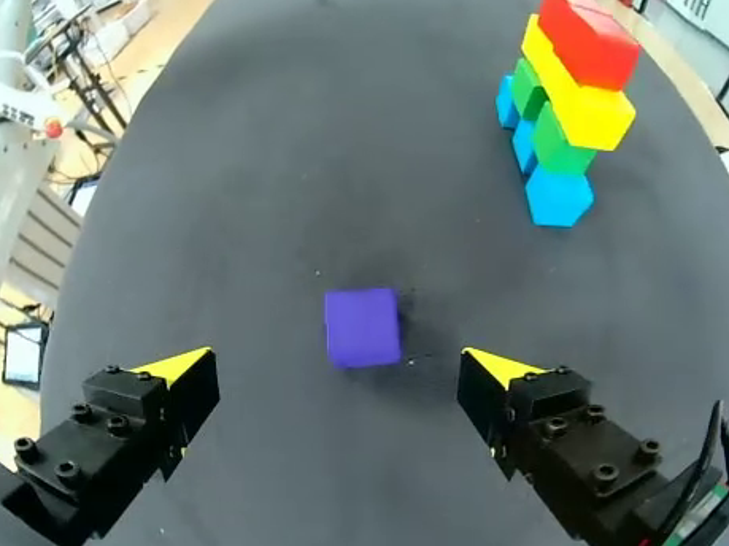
Has the surface at 437,13 got more than 10 centimetres of space between it and the camera? True or false? -> true
From the viewpoint of this shot, is the surface at 488,462 under 8 centimetres away? True or false? -> false
Tell me the distance from the viewpoint to the surface at 224,235. Give it in cm. -> 18.8 centimetres
Could you estimate how far the surface at 269,492 is from the camera? Give it in cm. -> 13.3 centimetres
Now determine: the surface at 180,16 or the surface at 353,445, which is farther from the camera? -> the surface at 180,16
Compute the norm of the vector from the surface at 353,445 to the surface at 488,462. Give it in cm. -> 6.5 centimetres
how far is the surface at 437,13 from the surface at 532,54 in real life
Give it in cm. -> 21.0 centimetres
Let me know the depth of the surface at 532,54. Give it in cm. -> 15.1 centimetres
